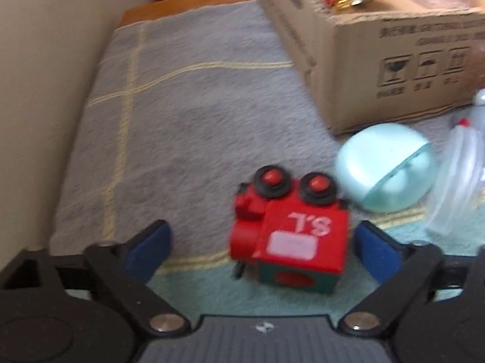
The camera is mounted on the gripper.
the red toy near (291, 226) width (real)	0.05 meters
measured depth of the pale blue oval case near (385, 166)	0.16 meters
more distant of the red toy near (291, 226) / the cardboard box near (390, 60)	The cardboard box
